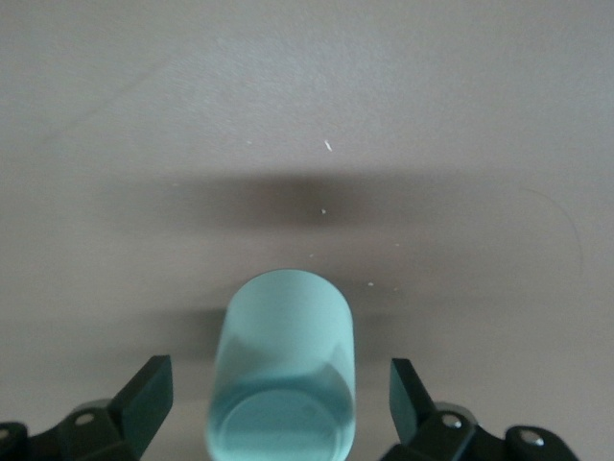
Q: In this image, how far are the gripper's fingertips from the light blue cup, in millimeters?
A: 34 mm
